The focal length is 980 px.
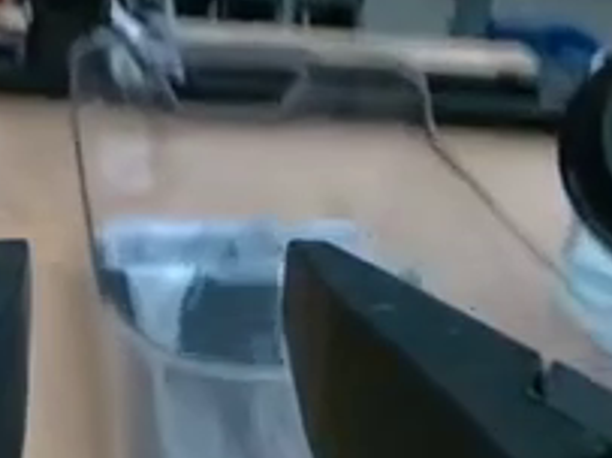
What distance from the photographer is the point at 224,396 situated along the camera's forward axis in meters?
0.411

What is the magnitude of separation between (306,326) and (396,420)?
0.066 ft

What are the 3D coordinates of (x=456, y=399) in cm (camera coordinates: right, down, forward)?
(1.0, 1.2, 7.6)

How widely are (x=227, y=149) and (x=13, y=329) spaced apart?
0.533 meters

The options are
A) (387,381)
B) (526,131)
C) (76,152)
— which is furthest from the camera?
(526,131)

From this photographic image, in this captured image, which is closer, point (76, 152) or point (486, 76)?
point (76, 152)

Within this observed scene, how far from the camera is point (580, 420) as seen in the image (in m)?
0.074

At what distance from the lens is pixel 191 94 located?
65.6 cm

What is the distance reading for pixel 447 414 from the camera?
77 mm

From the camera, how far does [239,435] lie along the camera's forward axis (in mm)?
395

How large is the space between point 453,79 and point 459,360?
2.203ft

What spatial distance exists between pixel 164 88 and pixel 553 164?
0.819ft

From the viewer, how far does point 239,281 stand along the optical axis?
1.532ft

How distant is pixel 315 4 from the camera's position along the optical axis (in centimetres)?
229.8

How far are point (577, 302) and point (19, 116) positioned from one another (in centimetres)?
33.8

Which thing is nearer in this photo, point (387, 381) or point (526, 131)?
point (387, 381)

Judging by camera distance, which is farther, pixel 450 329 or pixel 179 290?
pixel 179 290

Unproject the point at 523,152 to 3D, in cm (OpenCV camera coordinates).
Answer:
(13.4, -5.1, 67.5)

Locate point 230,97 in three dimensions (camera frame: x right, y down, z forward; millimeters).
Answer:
(-51, -88, 665)

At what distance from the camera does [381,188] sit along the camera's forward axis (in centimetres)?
60.2

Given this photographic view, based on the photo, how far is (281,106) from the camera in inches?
26.41

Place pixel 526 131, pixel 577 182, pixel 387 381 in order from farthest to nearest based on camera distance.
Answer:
pixel 526 131, pixel 577 182, pixel 387 381

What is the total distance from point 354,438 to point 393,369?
12 millimetres
